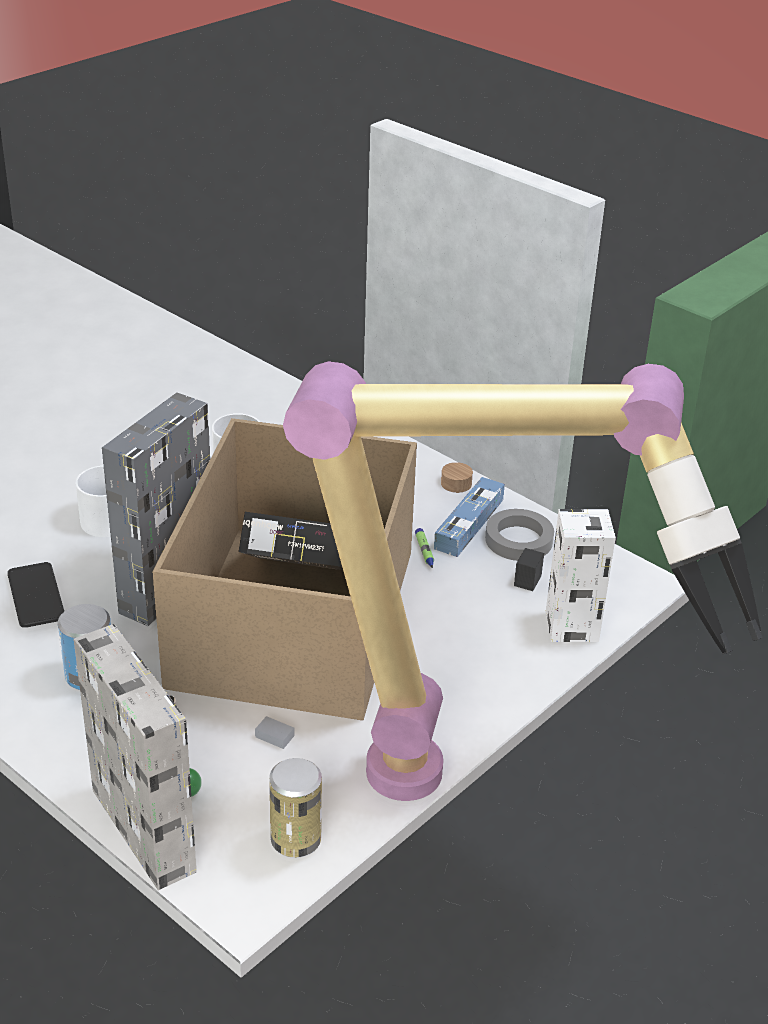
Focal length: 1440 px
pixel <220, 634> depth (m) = 2.02
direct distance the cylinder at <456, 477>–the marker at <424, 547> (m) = 0.20
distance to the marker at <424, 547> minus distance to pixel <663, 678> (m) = -1.12
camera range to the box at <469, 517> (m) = 2.41
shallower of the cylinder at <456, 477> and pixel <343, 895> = cylinder at <456, 477>
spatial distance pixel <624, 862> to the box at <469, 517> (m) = 1.02
